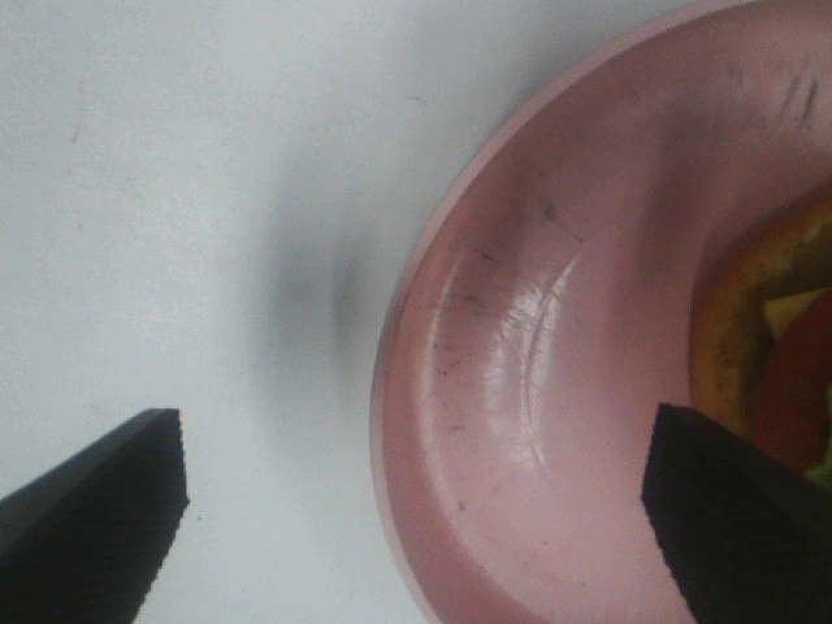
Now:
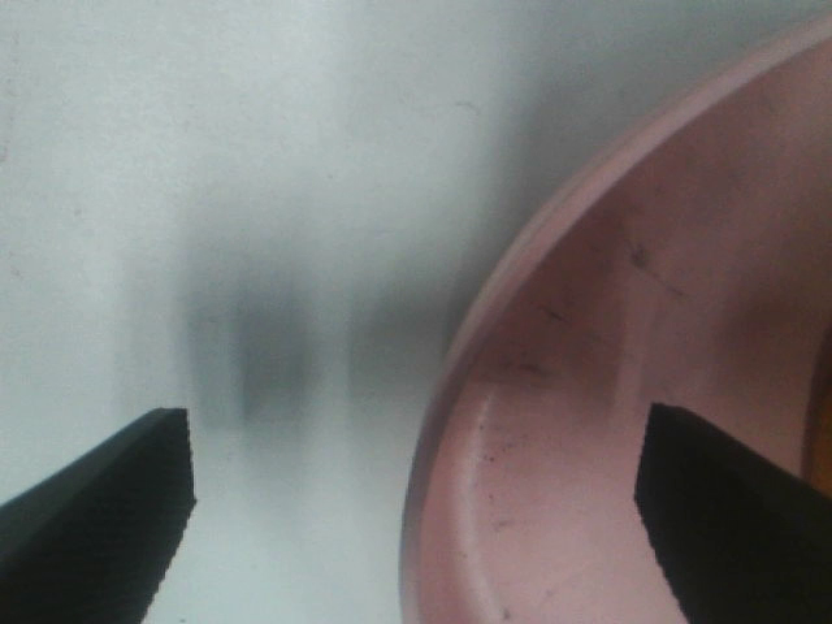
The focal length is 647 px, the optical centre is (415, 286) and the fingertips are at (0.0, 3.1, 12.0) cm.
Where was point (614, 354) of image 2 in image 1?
[536, 288]
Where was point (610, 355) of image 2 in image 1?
[533, 289]
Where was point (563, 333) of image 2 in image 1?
[495, 271]
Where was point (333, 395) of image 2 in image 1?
[322, 323]
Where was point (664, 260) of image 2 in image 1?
[569, 214]
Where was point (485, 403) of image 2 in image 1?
[436, 326]
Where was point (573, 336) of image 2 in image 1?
[503, 273]
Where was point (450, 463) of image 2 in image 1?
[411, 375]
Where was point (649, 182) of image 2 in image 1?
[551, 152]
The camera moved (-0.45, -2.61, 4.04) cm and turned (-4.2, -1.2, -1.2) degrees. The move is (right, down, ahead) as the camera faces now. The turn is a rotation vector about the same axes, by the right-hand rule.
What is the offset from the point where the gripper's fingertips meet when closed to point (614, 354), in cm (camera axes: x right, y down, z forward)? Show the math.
Same point in image 1: (536, 288)
Lens distortion: small
With the camera's turn undone = (536, 288) rotated by (4.2, 1.2, 1.2) degrees = (551, 243)
Parallax in y = 243 - 354 = -111 px
Pixels from centre = 243 - 286 = -43 px
Depth = (focal length · move down - pixels from centre · move ahead) / parallax = (647 · (-2.61) - (-43) · 4.04) / (-111) = (-1688.67 - (-173.72)) / (-111) = -1514.95 / (-111) = 13.6 cm
Right of the camera = (x - centre x) · depth / focal length = (614 - 415) · 13.6 / 647 = 4.2 cm
Down from the camera = (y - centre y) · depth / focal length = (354 - 286) · 13.6 / 647 = 1.4 cm
From the fingertips = (right, down, depth) - fingertips = (4.2, 1.4, 13.6) - (0.0, 3.1, 12.0) = (4.2, -1.7, 1.6) cm
Between the fingers? no
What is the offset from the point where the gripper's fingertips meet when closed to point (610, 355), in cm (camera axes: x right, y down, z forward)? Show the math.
Same point in image 1: (533, 289)
Lens distortion: small
With the camera's turn undone = (533, 289) rotated by (4.2, 1.2, 1.2) degrees = (548, 244)
Parallax in y = 244 - 355 = -111 px
Pixels from centre = 244 - 286 = -42 px
Depth = (focal length · move down - pixels from centre · move ahead) / parallax = (647 · (-2.61) - (-42) · 4.04) / (-111) = (-1688.67 - (-169.68)) / (-111) = -1518.99 / (-111) = 13.7 cm
Right of the camera = (x - centre x) · depth / focal length = (610 - 415) · 13.7 / 647 = 4.1 cm
Down from the camera = (y - centre y) · depth / focal length = (355 - 286) · 13.7 / 647 = 1.5 cm
From the fingertips = (right, down, depth) - fingertips = (4.1, 1.5, 13.7) - (0.0, 3.1, 12.0) = (4.1, -1.6, 1.7) cm
Between the fingers? no
